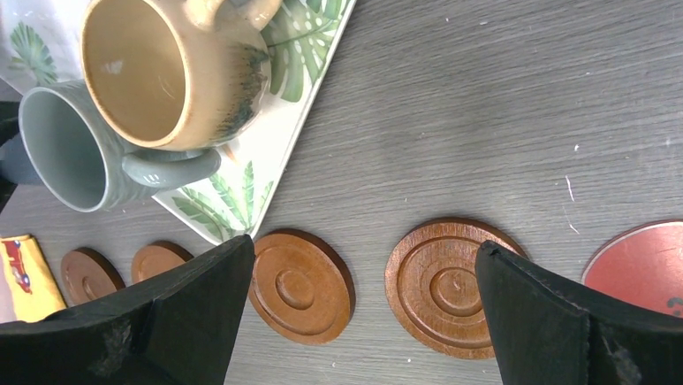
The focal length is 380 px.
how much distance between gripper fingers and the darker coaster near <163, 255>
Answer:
32.2cm
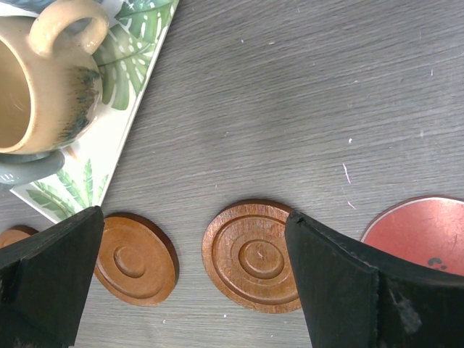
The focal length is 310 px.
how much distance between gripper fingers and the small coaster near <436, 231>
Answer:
19.2cm
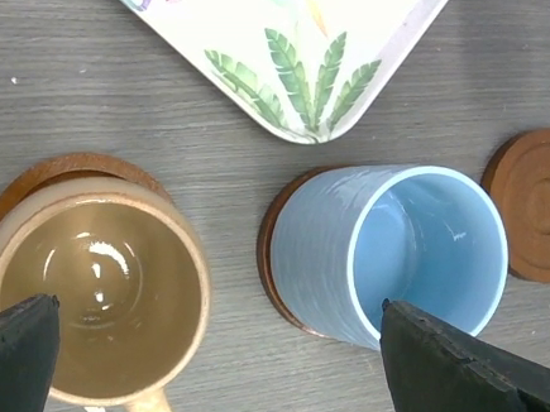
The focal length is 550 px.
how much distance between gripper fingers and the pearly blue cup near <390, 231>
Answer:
22.1cm
